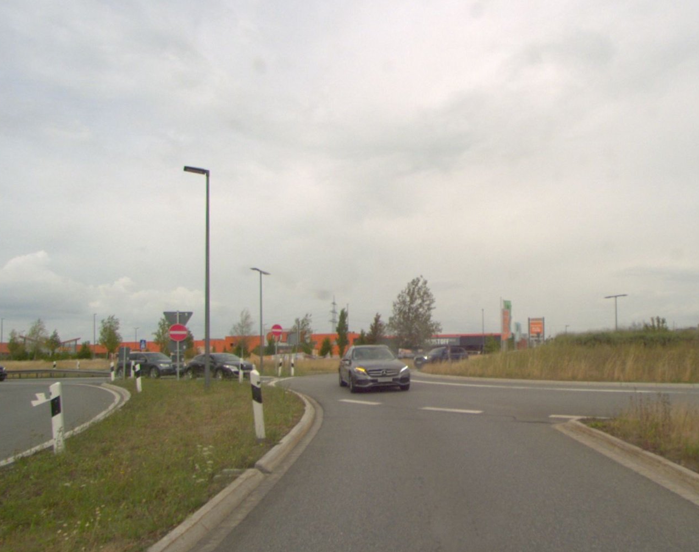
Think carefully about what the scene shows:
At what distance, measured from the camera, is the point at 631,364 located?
1667 cm

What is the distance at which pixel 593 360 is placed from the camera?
18.2m

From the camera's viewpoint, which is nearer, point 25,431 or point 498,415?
point 498,415

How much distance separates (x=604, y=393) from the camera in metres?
12.8

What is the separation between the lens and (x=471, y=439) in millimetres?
7878

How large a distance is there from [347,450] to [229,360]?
20.5 m

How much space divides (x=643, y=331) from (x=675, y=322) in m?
1.63

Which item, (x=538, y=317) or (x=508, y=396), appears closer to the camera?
(x=508, y=396)

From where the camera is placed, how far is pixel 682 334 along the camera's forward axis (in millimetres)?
19240

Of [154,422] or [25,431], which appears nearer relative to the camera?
[154,422]

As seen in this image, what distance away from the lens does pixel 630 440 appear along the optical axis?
6158 millimetres

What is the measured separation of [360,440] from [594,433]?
3.89 metres

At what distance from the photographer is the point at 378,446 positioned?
7732 millimetres

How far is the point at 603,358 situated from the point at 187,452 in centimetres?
1697

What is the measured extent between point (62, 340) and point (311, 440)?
82321 millimetres

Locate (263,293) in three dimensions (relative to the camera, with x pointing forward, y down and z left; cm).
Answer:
(3647, 139, 546)

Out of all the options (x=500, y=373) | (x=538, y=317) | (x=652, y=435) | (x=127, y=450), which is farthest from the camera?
(x=538, y=317)

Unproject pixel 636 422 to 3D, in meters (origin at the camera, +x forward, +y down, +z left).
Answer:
(6.47, 2.11, -4.22)

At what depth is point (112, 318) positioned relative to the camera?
68.2m

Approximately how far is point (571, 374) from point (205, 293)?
12469 millimetres

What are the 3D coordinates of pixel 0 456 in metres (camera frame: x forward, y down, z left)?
(9.33, 3.06, 5.63)

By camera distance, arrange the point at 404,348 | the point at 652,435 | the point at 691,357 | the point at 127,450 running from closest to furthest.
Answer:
the point at 652,435
the point at 127,450
the point at 691,357
the point at 404,348

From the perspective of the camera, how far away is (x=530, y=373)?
17.3 m
